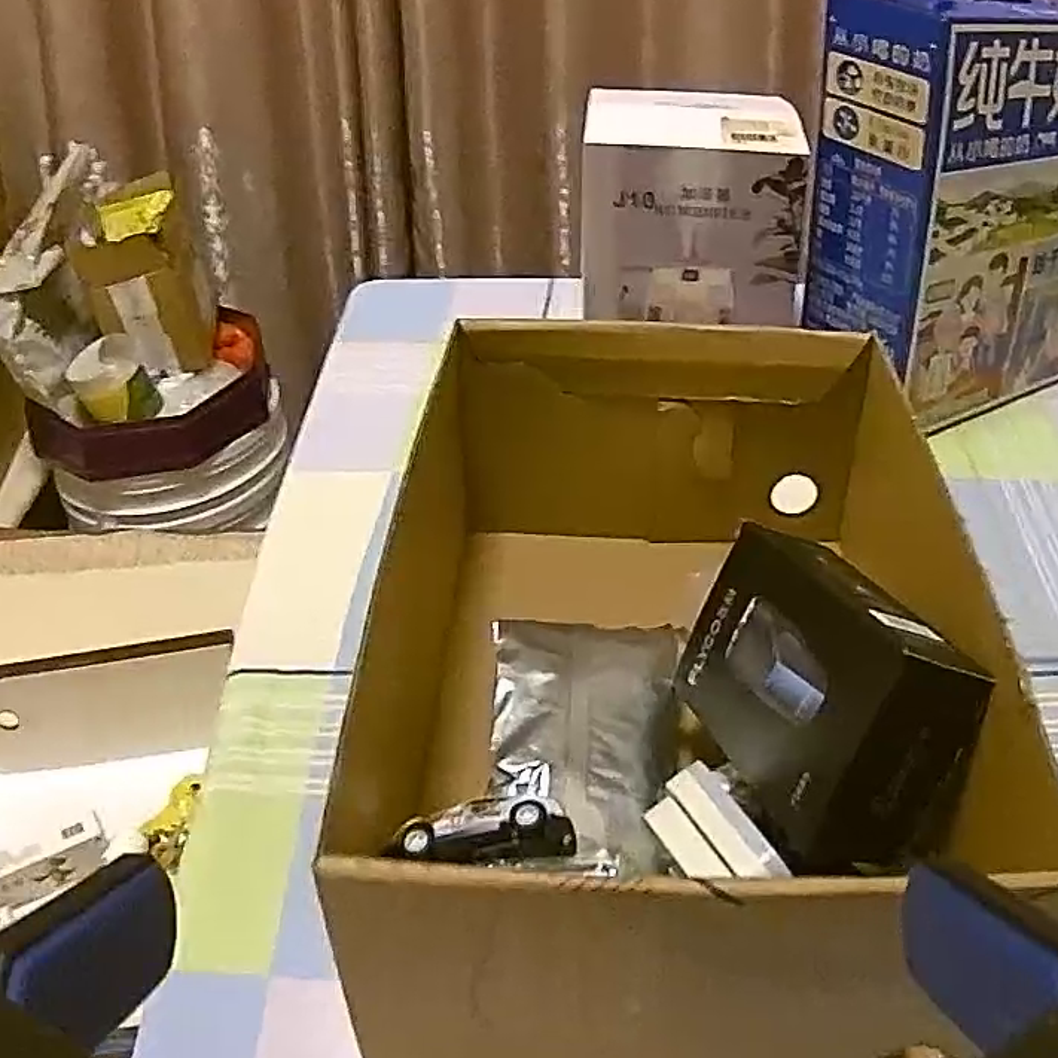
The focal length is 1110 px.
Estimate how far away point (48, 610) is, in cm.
98.4
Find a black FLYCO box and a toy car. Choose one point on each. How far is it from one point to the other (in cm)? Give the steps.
Black FLYCO box: pixel (832, 697), depth ≈ 36.8 cm
Toy car: pixel (500, 825), depth ≈ 37.0 cm
Gap in the image plane ≈ 12.1 cm
Depth gap = 37.0 − 36.8 = 0.2 cm
Straight-line distance = √(gap in the image plane² + depth gap²) = √(12.1² + 0.2²) = 12.1 cm
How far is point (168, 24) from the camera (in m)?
1.484
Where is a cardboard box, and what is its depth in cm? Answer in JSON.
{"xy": [972, 113], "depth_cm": 55.0}
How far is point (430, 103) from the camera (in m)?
1.549
